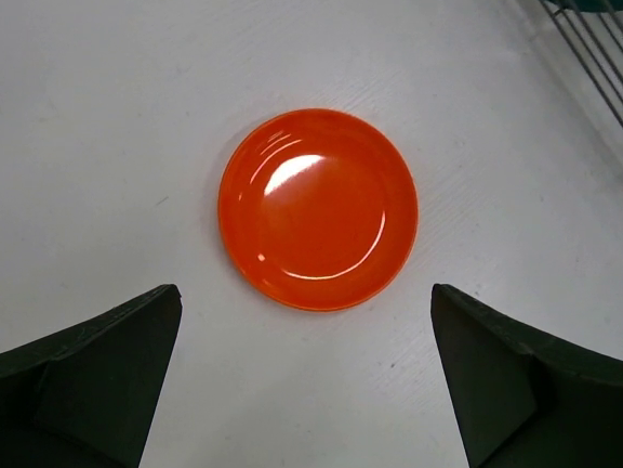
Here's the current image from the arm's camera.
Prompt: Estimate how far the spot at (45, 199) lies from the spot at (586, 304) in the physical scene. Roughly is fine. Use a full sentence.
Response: The spot at (45, 199) lies at a distance from the spot at (586, 304) of about 443 mm.

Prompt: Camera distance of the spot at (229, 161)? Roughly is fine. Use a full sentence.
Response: The photo places the spot at (229, 161) at a depth of 306 mm.

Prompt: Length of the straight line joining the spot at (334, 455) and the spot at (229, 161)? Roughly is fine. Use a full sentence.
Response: The distance separating the spot at (334, 455) and the spot at (229, 161) is roughly 232 mm.

